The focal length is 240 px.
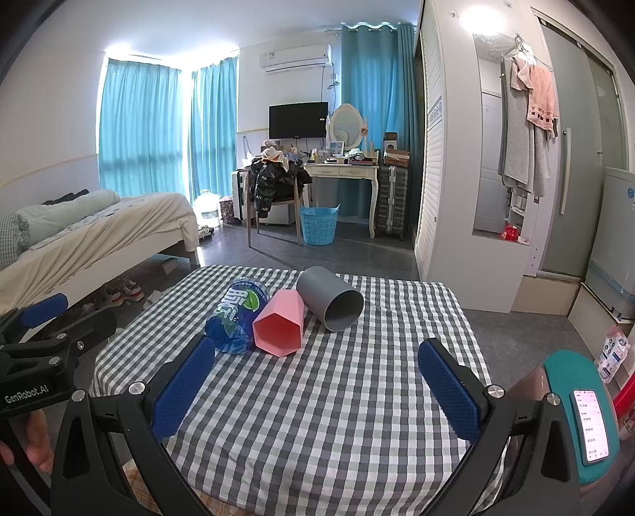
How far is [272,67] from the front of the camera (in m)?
2.26

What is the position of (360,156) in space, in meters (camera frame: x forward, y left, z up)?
(2.176, -0.423, 1.069)

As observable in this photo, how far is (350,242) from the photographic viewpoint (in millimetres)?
2254

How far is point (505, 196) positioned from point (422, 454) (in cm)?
335.5

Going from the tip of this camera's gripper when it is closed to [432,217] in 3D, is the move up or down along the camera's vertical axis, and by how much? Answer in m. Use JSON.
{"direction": "up", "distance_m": 0.323}

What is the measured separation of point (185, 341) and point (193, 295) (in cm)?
14.2

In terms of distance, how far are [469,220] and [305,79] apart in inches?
99.49

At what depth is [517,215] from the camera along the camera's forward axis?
6.933 feet

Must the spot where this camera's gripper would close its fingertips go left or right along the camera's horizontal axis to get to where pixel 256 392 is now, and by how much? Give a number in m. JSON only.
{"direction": "left", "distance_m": 0.072}

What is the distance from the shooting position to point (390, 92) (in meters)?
2.10

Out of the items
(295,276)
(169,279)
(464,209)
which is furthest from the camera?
(169,279)

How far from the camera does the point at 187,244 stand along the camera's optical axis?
163.4 cm

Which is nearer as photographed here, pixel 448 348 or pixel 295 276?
pixel 448 348

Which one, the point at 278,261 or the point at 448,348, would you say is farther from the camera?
the point at 278,261

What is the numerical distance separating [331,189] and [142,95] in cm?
297.8

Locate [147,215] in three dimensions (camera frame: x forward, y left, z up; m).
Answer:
(1.269, 1.075, 0.329)

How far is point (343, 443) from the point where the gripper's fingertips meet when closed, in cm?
15.6

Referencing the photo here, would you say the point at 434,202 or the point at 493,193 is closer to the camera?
the point at 434,202

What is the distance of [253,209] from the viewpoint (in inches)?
96.09

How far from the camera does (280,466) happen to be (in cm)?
17.1

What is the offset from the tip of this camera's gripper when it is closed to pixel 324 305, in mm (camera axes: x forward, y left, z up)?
(208, -10, -16)

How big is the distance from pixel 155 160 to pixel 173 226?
6.913 feet

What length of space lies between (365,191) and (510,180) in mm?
1783

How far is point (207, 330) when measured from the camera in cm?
29.1

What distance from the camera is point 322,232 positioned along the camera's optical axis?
2.15 meters

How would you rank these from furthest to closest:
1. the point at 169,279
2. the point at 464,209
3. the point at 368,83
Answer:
1. the point at 368,83
2. the point at 169,279
3. the point at 464,209

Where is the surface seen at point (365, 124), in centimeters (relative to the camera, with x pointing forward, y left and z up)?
(228.7, -52.7, 153.9)
